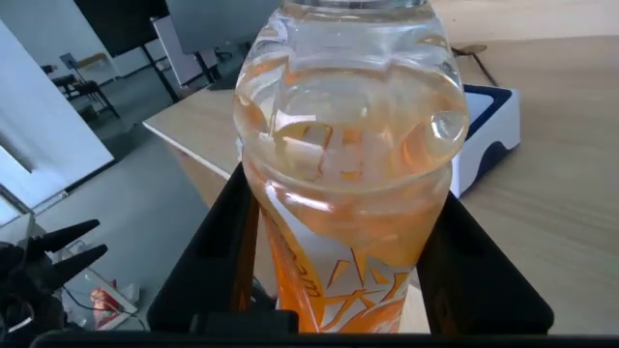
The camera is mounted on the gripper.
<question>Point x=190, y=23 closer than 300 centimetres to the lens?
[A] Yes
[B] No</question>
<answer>A</answer>
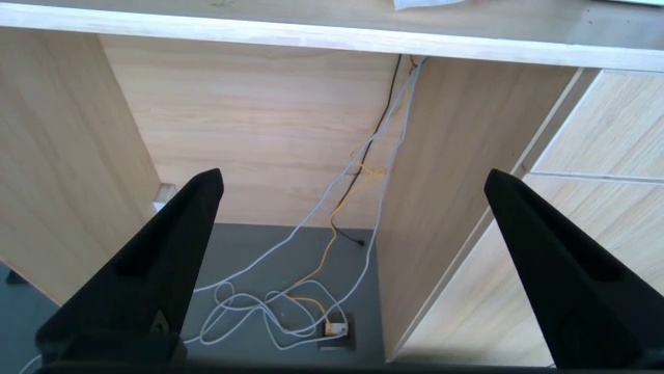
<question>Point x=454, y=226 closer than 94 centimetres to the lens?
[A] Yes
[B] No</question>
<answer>A</answer>
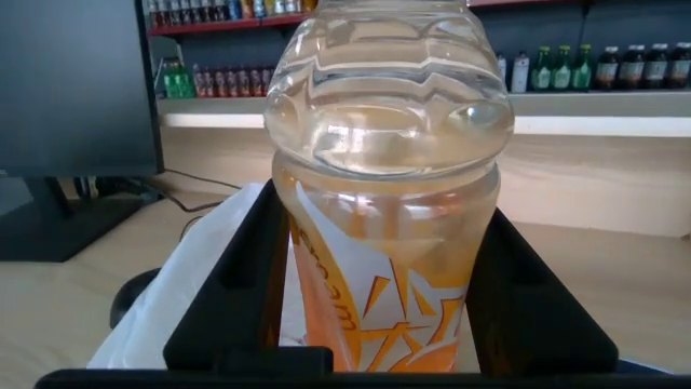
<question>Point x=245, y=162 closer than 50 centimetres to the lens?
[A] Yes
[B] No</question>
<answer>B</answer>
